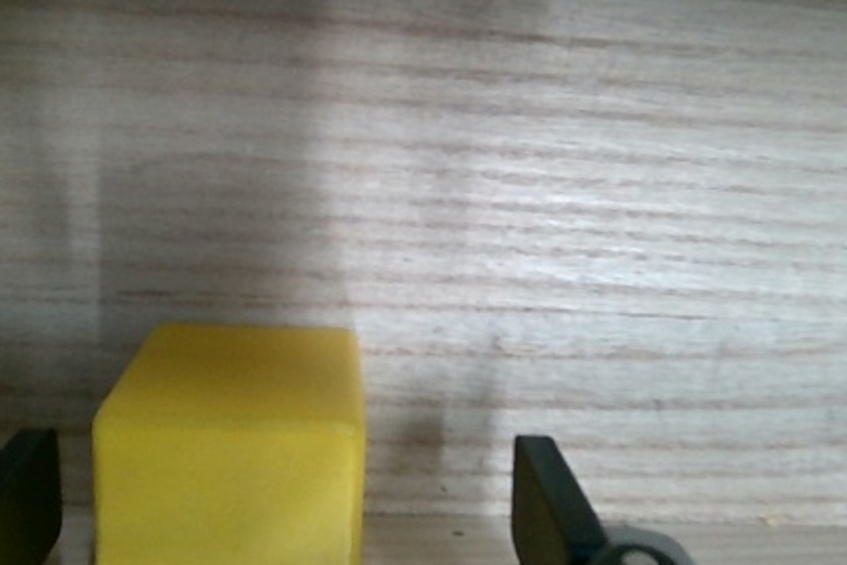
how far left right up down to get on the block
left 10 millimeters, up 17 millimeters

Let me know the depth of the block.
138 millimeters

